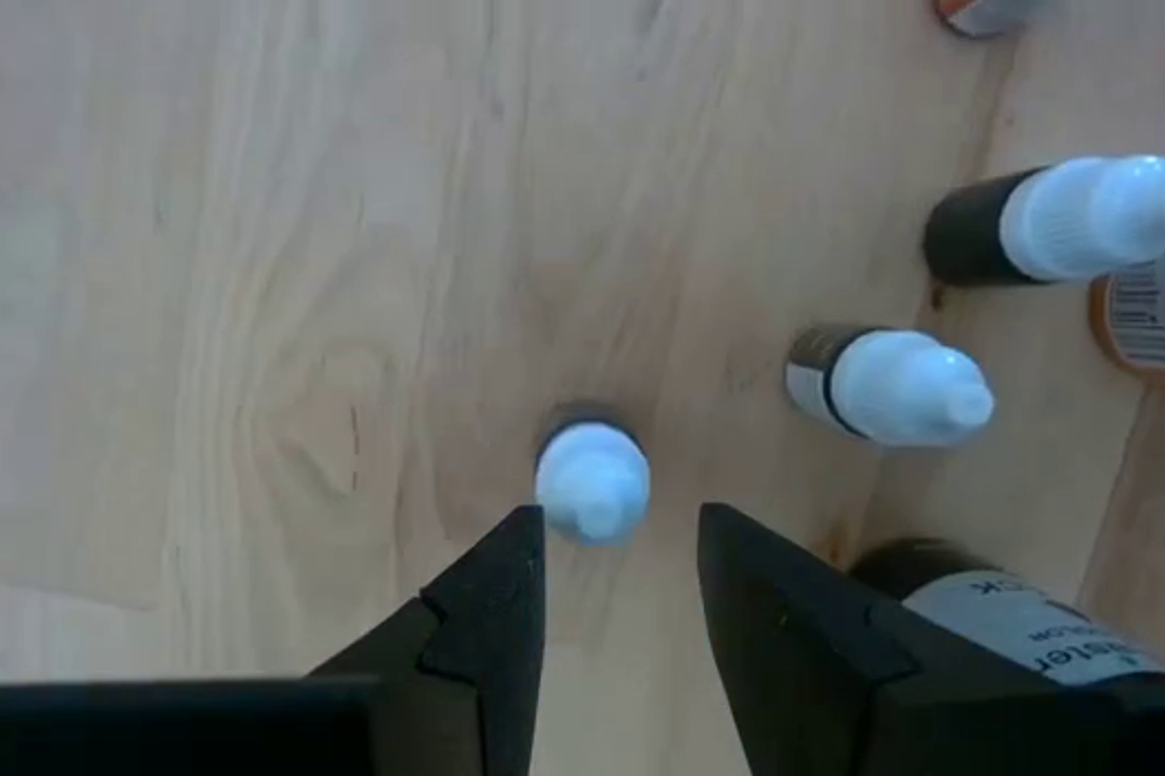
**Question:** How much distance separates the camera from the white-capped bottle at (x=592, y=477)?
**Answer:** 108mm.

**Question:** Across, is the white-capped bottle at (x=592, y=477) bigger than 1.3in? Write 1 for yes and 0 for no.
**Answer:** 0

